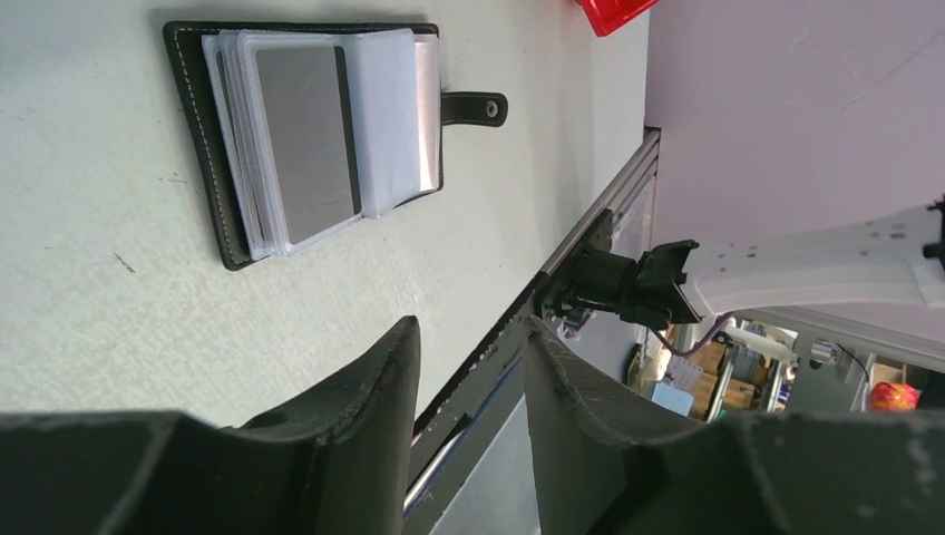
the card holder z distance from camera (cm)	31.5
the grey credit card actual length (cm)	8.6
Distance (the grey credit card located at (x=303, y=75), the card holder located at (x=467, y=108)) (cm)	12.5
